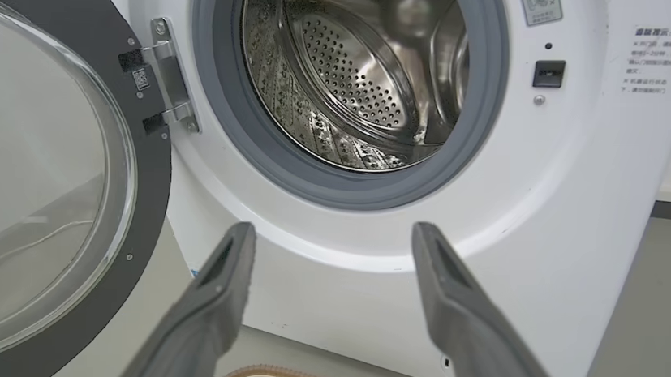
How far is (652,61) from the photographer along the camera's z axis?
29.4cm

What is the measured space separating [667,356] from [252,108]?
29.36 inches

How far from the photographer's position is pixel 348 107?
0.854 m

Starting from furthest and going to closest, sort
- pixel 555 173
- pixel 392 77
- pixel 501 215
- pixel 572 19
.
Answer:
pixel 392 77 > pixel 501 215 > pixel 555 173 > pixel 572 19

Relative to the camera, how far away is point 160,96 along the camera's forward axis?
485 mm

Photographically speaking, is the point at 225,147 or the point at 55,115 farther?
the point at 225,147

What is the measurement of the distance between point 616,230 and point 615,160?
0.072 metres

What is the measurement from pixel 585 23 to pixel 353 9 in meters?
0.521

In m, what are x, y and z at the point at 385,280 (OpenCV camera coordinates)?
(0.063, 0.119, 0.513)

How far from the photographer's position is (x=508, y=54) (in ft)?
1.161

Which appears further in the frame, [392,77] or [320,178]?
[392,77]

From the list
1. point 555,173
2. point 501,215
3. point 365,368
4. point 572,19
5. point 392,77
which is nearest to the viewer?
point 572,19

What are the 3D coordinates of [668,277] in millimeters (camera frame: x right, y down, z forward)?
(640, 171, 758)

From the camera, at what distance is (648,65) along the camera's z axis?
0.973 feet

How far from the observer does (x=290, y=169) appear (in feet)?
1.719

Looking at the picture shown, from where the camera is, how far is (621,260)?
377 millimetres

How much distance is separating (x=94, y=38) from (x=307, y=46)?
479mm

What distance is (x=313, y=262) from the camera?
548 mm

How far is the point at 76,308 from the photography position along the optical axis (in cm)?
44.7

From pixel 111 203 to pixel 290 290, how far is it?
278 millimetres

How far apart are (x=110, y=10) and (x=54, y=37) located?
2.55 inches

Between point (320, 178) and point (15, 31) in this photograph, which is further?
point (320, 178)

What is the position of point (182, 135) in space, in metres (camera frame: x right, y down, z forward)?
(-0.210, -0.072, 0.548)
